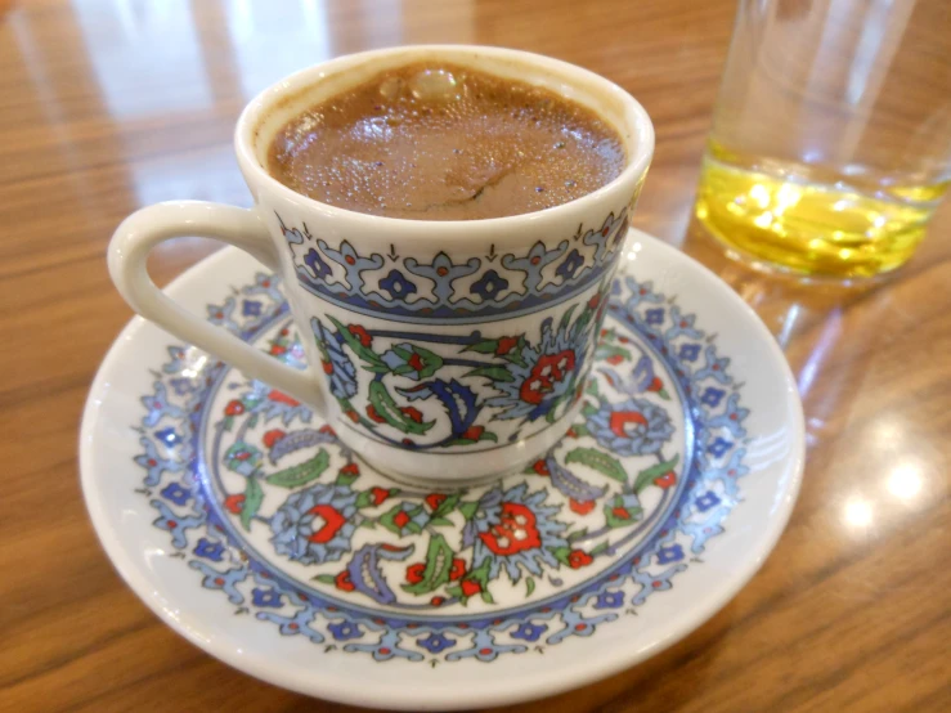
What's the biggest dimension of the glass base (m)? 0.047
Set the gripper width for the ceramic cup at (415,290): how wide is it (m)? 0.072
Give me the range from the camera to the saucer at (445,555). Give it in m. 0.146
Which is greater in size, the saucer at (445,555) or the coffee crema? saucer
